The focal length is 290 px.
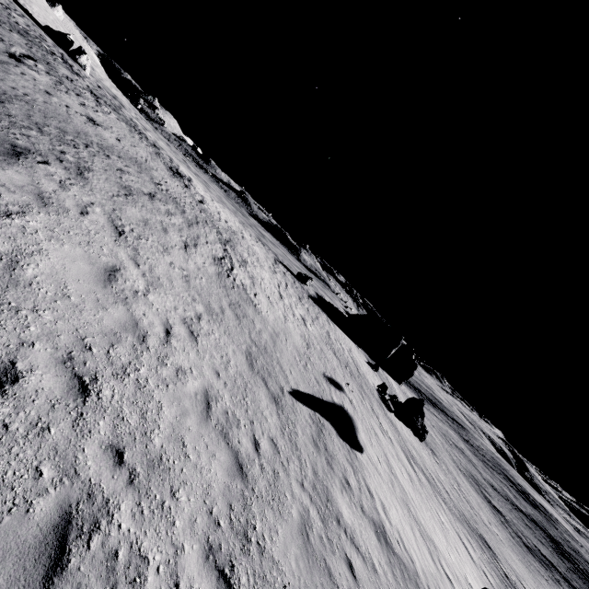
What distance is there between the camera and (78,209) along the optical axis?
838 cm

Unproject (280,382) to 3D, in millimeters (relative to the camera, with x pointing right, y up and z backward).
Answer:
(-610, -3761, -12602)

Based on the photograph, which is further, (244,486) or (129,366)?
(244,486)

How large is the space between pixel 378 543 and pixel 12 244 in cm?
1372

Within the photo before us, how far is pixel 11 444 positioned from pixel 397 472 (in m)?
20.1

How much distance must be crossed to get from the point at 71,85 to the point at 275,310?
55.1 feet

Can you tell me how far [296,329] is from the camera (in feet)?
67.7

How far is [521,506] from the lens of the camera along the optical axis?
56.5 m

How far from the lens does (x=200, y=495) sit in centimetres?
566

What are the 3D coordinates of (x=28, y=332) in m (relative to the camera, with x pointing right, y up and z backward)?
(-4.54, -0.65, -5.02)

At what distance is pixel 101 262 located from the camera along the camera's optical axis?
7.74 m

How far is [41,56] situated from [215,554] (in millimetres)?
23388

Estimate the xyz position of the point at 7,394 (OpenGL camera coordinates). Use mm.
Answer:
(-4091, -1425, -4203)

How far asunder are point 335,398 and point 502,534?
38.2 meters

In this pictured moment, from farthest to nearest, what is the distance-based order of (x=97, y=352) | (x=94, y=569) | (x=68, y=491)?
(x=97, y=352)
(x=68, y=491)
(x=94, y=569)

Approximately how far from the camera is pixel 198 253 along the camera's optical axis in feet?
46.4

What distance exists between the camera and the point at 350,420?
1731 centimetres

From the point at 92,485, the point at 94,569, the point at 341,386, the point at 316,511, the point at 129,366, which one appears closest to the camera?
the point at 94,569

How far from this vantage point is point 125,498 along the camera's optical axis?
14.9ft

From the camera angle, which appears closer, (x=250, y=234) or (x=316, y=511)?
(x=316, y=511)

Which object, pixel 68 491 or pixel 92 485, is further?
pixel 92 485

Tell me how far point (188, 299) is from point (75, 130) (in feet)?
28.1

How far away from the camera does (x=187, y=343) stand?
28.3 feet
